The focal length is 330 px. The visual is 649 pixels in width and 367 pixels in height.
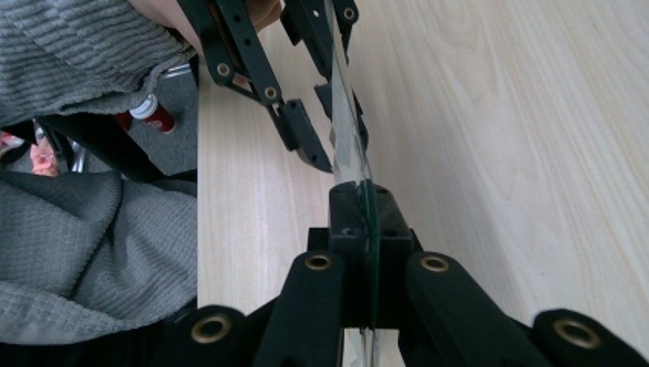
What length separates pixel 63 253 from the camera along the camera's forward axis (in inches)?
12.84

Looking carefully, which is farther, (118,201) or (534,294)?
(118,201)

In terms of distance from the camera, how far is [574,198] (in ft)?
0.73

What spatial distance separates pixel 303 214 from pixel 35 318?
24.6 centimetres

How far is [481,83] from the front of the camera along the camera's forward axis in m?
0.27

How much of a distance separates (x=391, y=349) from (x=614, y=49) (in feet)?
0.91

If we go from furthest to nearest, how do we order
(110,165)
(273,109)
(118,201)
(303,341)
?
(110,165)
(118,201)
(273,109)
(303,341)

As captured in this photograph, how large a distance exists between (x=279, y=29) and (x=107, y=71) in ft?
0.52

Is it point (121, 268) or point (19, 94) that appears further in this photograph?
point (121, 268)

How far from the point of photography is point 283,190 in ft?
0.88

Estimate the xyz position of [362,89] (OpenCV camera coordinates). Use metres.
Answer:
(0.034, -0.082, 0.287)

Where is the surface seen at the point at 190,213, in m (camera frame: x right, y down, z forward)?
(-0.152, 0.033, 0.380)

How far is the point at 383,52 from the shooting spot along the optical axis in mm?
296

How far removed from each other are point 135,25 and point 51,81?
0.341 feet

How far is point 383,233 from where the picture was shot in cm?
8.2

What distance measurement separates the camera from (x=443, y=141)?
256 millimetres

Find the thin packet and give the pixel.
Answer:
(348, 144)

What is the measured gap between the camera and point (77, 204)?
38.1cm
